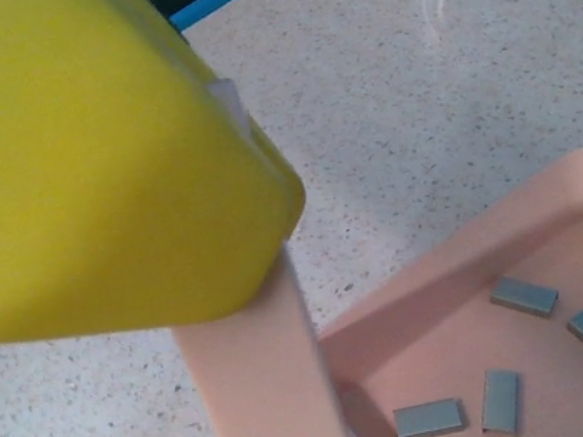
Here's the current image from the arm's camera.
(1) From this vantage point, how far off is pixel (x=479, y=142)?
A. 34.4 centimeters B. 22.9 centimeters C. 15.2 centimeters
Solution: A. 34.4 centimeters
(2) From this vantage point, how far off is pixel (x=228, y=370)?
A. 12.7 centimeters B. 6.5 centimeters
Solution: B. 6.5 centimeters
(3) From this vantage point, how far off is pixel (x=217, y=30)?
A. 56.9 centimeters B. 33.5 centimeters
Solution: A. 56.9 centimeters
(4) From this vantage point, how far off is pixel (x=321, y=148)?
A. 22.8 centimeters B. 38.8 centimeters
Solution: B. 38.8 centimeters
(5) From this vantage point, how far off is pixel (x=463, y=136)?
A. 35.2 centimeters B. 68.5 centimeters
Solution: A. 35.2 centimeters
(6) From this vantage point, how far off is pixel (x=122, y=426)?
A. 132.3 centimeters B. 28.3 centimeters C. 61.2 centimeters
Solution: B. 28.3 centimeters
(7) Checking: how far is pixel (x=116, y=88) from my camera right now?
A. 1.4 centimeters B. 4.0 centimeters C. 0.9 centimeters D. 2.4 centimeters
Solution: B. 4.0 centimeters
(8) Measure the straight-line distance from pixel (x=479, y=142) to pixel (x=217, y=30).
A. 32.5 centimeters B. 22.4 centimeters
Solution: A. 32.5 centimeters
